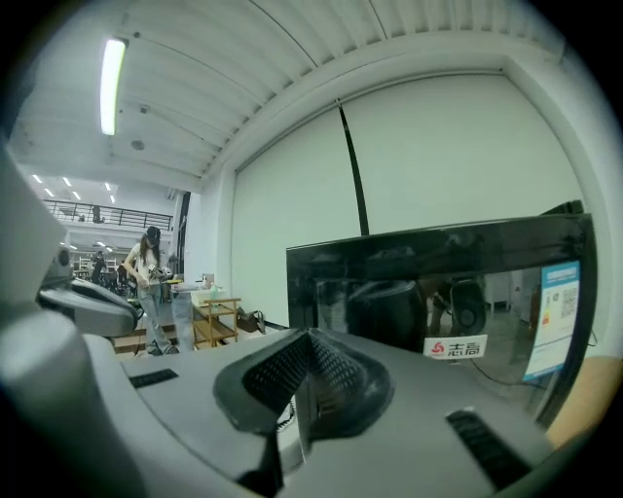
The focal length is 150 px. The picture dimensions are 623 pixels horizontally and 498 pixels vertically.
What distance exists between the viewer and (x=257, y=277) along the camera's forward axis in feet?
4.983

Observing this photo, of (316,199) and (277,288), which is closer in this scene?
(316,199)

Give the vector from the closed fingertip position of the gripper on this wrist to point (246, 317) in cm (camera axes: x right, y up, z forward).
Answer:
(-71.4, -66.0, 136.8)

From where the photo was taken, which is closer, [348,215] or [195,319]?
[348,215]

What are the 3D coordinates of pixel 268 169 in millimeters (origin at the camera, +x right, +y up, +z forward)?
(-493, 937, 1489)

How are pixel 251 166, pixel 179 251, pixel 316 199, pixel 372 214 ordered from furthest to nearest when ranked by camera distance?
pixel 179 251, pixel 251 166, pixel 316 199, pixel 372 214

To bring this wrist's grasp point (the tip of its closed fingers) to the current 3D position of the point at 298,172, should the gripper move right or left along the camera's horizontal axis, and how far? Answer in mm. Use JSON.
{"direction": "left", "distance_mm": 118}

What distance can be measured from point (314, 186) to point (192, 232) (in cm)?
277.6

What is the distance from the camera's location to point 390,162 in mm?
820

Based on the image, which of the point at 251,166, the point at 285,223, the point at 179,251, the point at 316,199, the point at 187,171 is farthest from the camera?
the point at 179,251

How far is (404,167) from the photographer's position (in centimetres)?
77.1

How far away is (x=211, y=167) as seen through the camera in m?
1.851

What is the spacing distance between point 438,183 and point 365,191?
462mm

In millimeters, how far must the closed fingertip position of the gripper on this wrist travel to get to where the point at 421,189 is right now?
998

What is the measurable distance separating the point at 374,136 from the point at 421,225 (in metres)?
0.735

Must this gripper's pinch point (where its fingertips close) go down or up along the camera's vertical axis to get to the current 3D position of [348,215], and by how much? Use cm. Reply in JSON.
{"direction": "up", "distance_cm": 31.0}

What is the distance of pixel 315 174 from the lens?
1.133 metres

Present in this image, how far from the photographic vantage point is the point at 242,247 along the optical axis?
169.4cm

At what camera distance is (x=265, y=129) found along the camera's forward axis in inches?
52.33

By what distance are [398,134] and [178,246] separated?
5.596 meters

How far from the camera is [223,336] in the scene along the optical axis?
119.3 cm

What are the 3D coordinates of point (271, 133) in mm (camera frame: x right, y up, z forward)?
(-469, 1367, 1382)

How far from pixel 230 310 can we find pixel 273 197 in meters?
1.233

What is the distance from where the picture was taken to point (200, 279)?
2.084m

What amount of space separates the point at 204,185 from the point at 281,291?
2456mm

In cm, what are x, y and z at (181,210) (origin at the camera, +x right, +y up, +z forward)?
(-433.6, 141.5, 385.0)
